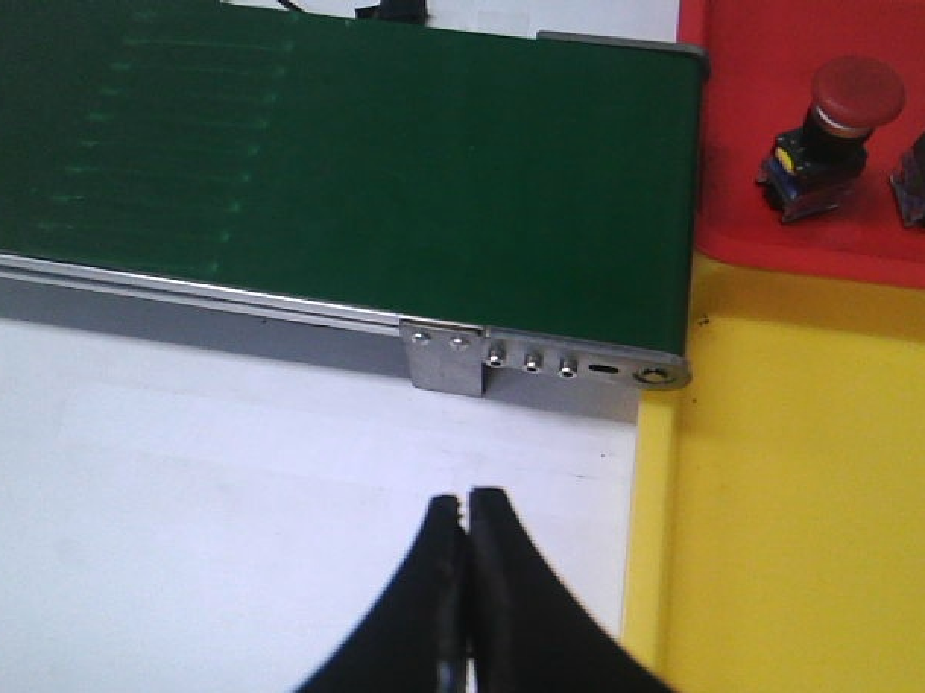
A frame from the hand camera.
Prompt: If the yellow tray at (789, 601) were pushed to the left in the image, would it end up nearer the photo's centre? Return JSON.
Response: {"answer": "yes"}

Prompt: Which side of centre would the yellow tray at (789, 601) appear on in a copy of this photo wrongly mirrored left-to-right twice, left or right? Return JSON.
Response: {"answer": "right"}

